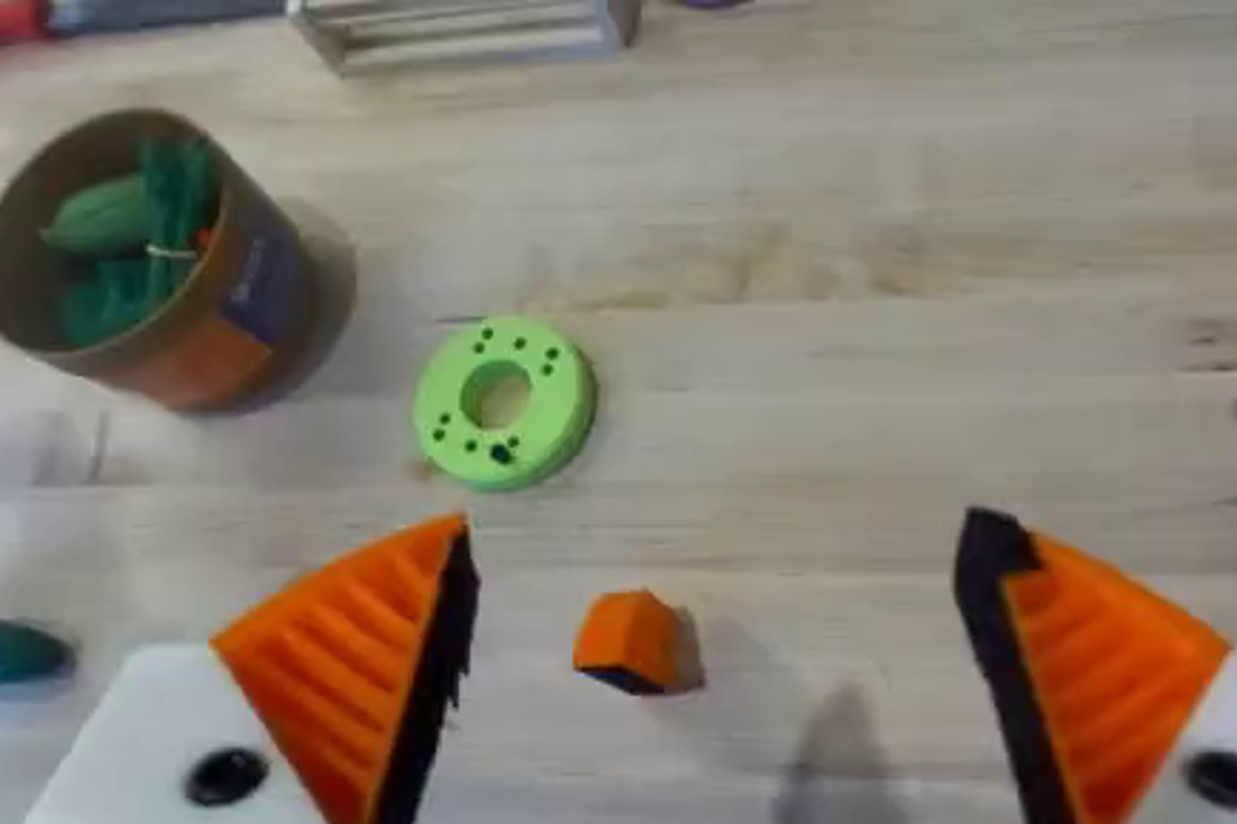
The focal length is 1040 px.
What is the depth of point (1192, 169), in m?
0.49
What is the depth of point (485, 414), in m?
0.53
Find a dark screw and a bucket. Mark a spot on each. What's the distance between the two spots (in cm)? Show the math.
Dark screw: at (226, 774), depth ≈ 15.0 cm
Bucket: at (220, 340), depth ≈ 51.0 cm
Offset across the image ≈ 20.3 cm
Depth offset = 51.0 - 15.0 = 36.0 cm
Straight-line distance = √(offset across the image² + depth offset²) = √(20.3² + 36.0²) = 41.3 cm
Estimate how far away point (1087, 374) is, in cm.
47.1
